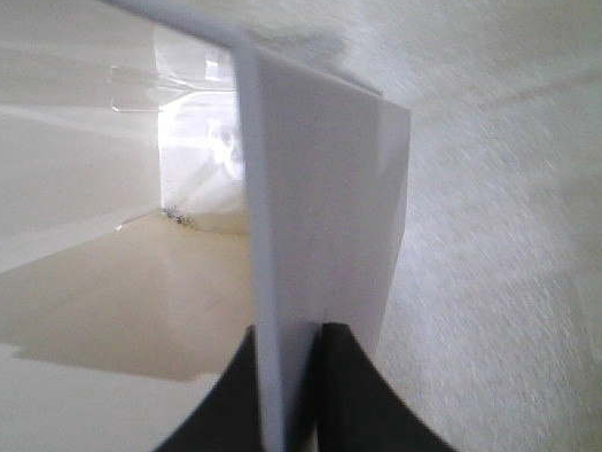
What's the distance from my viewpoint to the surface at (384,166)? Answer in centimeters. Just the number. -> 21.9
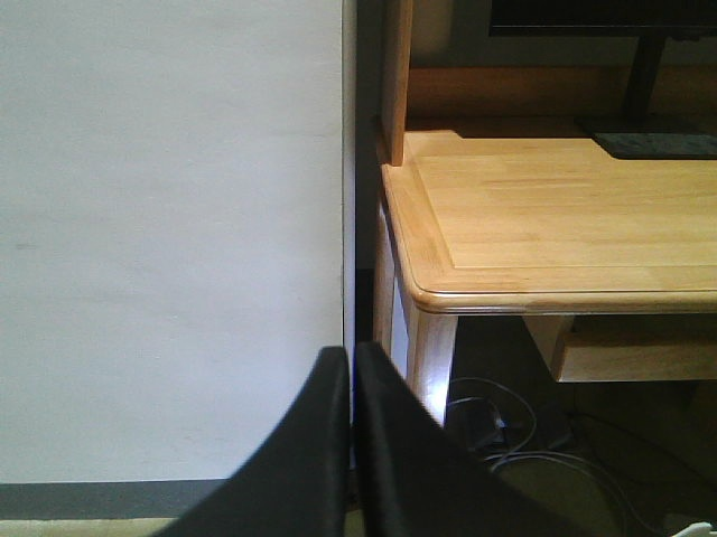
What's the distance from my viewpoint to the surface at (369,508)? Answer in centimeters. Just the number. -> 9.0
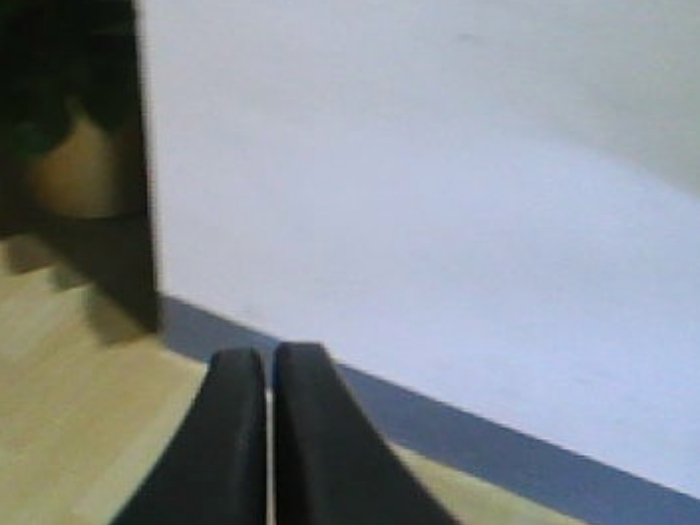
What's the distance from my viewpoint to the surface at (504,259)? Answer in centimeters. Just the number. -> 116.9
